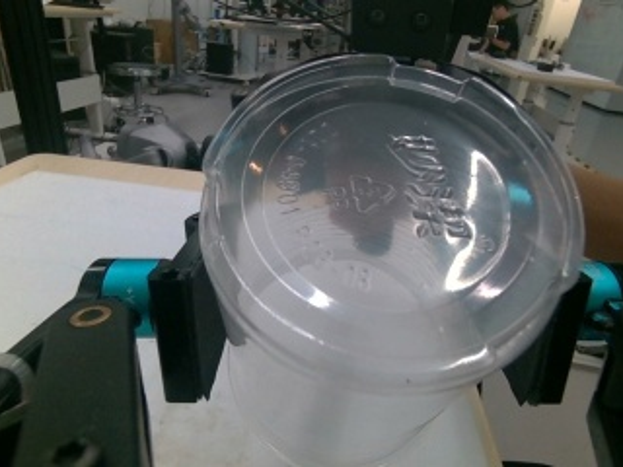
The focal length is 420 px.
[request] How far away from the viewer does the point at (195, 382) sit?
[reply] Approximately 8 centimeters
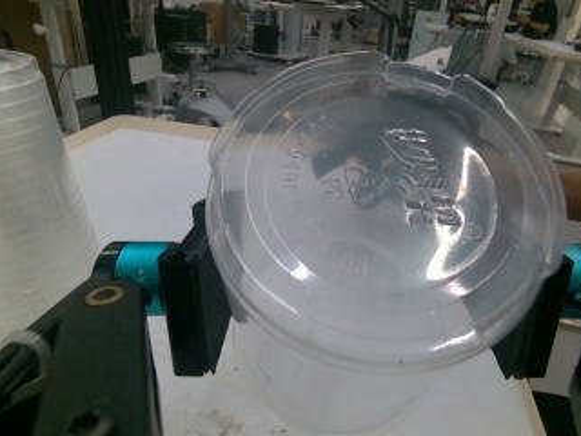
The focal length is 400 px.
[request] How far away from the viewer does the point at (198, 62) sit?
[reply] Approximately 316 centimeters
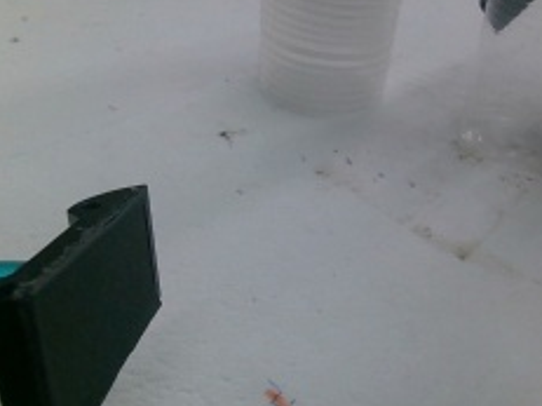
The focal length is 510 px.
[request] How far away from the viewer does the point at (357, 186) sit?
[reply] Approximately 22 centimeters
